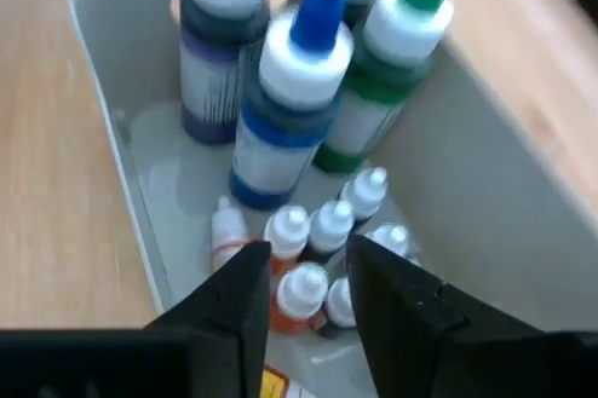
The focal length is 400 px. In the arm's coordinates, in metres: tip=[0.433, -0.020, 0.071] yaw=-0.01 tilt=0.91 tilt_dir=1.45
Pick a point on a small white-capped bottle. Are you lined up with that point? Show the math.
Small white-capped bottle: pixel (303, 284)
Where the gripper would land, going straight down: (286, 286)
Offset right in the image ≈ 0.005 m
Offset up in the image ≈ 0.000 m
Image right, in the arm's axes = (cos(yaw), sin(yaw)) = (cos(-0.01), sin(-0.01)) = (1.000, -0.010)
Image up, in the arm's axes = (-sin(yaw), cos(yaw)) = (0.010, 1.000)
Move = offset right * image right + offset up * image up = 0.005 * (1.000, -0.010) + 0.000 * (0.010, 1.000) = (0.005, 0.000) m
Target = tip + move = (0.433, -0.020) + (0.005, 0.000) = (0.438, -0.020) m
Distance to move = sqrt(0.005^2 + 0.000^2) = 0.005 m
Lined up (within 0.02 m)? 0.005 < 0.02, so yes
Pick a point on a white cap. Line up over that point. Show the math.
White cap: pixel (300, 76)
Where the gripper would land, going straight down: (286, 286)
Offset right in the image ≈ -0.004 m
Offset up in the image ≈ 0.050 m
Image right, in the arm's axes = (cos(yaw), sin(yaw)) = (cos(-0.01), sin(-0.01)) = (1.000, -0.010)
Image up, in the arm's axes = (-sin(yaw), cos(yaw)) = (0.010, 1.000)
Move = offset right * image right + offset up * image up = -0.004 * (1.000, -0.010) + 0.050 * (0.010, 1.000) = (-0.004, 0.050) m
Target = tip + move = (0.433, -0.020) + (-0.004, 0.050) = (0.429, 0.030) m
Distance to move = sqrt((-0.004)^2 + 0.050^2) = 0.050 m
Lined up already (within 0.02 m)? 0.050 >= 0.02, so no
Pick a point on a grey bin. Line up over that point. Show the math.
Grey bin: pixel (510, 242)
Where the gripper would land, going straight down: (286, 286)
Offset right in the image ≈ 0.085 m
Offset up in the image ≈ 0.018 m
Image right, in the arm's axes = (cos(yaw), sin(yaw)) = (cos(-0.01), sin(-0.01)) = (1.000, -0.010)
Image up, in the arm's axes = (-sin(yaw), cos(yaw)) = (0.010, 1.000)
Move = offset right * image right + offset up * image up = 0.085 * (1.000, -0.010) + 0.018 * (0.010, 1.000) = (0.085, 0.017) m
Target = tip + move = (0.433, -0.020) + (0.085, 0.017) = (0.518, -0.003) m
Distance to move = sqrt(0.085^2 + 0.017^2) = 0.087 m
Lined up already (within 0.02 m)? 0.087 >= 0.02, so no
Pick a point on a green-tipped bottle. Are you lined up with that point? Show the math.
Green-tipped bottle: pixel (400, 34)
Where the gripper would land, going straight down: (286, 286)
Offset right in the image ≈ 0.031 m
Offset up in the image ≈ 0.073 m
Image right, in the arm's axes = (cos(yaw), sin(yaw)) = (cos(-0.01), sin(-0.01)) = (1.000, -0.010)
Image up, in the arm's axes = (-sin(yaw), cos(yaw)) = (0.010, 1.000)
Move = offset right * image right + offset up * image up = 0.031 * (1.000, -0.010) + 0.073 * (0.010, 1.000) = (0.032, 0.073) m
Target = tip + move = (0.433, -0.020) + (0.032, 0.073) = (0.465, 0.053) m
Distance to move = sqrt(0.032^2 + 0.073^2) = 0.080 m
Lined up (within 0.02 m)? 0.080 >= 0.02, so no
